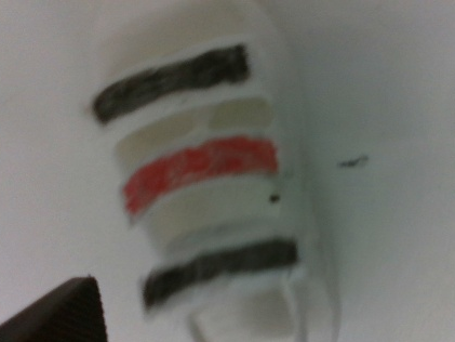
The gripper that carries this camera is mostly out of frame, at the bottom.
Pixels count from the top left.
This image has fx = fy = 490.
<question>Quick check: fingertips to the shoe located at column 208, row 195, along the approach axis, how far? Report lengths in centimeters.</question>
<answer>2.7 cm</answer>
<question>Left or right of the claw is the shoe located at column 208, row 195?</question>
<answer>left</answer>
